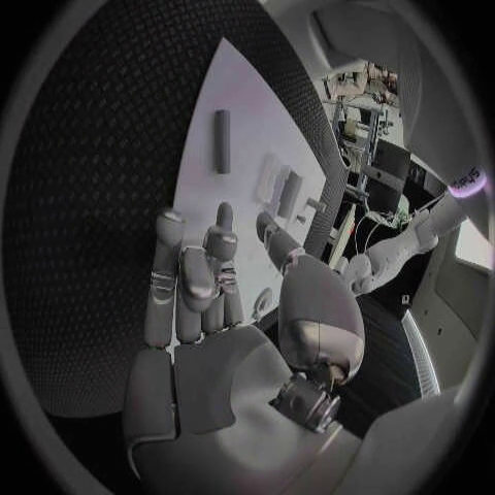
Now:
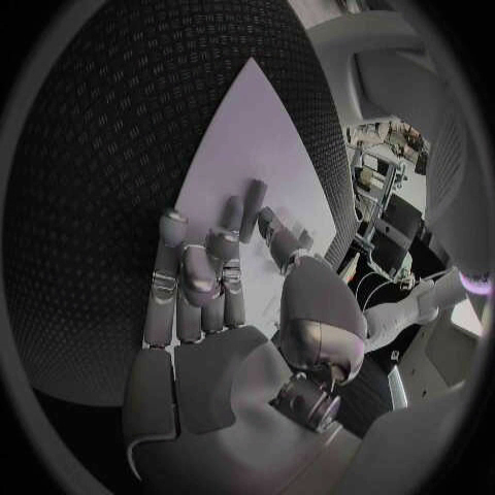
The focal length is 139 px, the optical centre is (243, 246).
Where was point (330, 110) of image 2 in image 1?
[300, 70]
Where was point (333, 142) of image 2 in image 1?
[308, 97]
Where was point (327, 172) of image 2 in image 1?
[308, 126]
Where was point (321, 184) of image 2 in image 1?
[305, 138]
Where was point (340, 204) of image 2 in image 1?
[325, 153]
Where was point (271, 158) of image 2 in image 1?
[257, 118]
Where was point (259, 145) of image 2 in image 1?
[245, 109]
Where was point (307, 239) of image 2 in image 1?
[299, 181]
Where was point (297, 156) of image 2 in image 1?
[277, 113]
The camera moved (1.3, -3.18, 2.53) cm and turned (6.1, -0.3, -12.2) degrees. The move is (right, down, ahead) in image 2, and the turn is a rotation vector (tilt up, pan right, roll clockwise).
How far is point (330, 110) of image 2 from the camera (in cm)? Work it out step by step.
Same point in image 1: (300, 70)
Lens distortion: too large to triangulate
Estimated depth: about 14.2 cm
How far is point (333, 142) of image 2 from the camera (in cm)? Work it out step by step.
Same point in image 1: (308, 97)
Lens distortion: too large to triangulate
Estimated depth: about 17.5 cm
